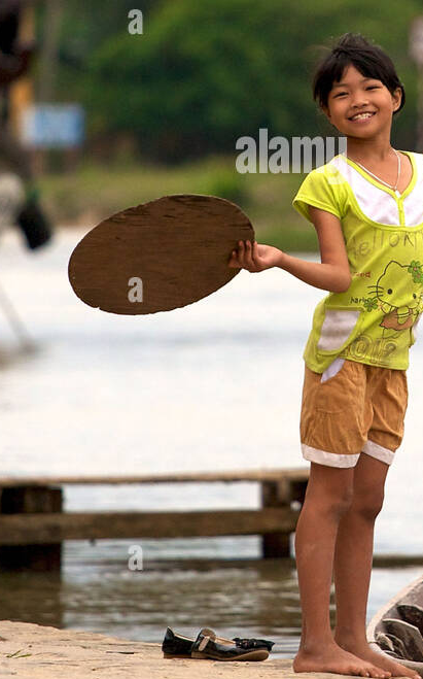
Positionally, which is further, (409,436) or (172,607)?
(409,436)

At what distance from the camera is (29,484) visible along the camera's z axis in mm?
10860

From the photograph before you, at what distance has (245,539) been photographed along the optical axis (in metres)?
12.7

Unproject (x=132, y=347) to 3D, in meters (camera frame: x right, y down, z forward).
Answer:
(-1.04, 0.11, 29.18)

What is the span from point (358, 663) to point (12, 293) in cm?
3823

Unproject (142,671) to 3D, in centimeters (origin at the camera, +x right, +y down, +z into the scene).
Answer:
(-20, 96, 648)

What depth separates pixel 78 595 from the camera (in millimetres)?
10433

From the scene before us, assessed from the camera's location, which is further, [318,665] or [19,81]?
[19,81]

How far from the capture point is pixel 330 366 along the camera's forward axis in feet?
19.9

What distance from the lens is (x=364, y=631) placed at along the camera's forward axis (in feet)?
21.2

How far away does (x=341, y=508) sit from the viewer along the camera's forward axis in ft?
20.3

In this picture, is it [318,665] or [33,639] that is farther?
[33,639]

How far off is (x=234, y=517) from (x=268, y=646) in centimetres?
437

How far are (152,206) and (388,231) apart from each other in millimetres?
656

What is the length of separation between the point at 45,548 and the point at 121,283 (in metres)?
5.14

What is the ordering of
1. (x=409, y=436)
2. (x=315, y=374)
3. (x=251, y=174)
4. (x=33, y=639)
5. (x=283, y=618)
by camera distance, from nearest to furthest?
(x=315, y=374) < (x=33, y=639) < (x=283, y=618) < (x=409, y=436) < (x=251, y=174)

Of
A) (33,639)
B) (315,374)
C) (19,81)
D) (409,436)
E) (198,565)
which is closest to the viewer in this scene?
(315,374)

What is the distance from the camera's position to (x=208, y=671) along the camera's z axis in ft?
21.4

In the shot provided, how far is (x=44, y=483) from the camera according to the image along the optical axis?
10.9 meters

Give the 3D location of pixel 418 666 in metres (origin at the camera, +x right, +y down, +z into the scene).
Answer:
(0.59, 0.93, 6.33)

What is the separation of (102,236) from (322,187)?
0.62 meters

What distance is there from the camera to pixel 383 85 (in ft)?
20.3

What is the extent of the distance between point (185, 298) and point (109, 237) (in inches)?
10.6
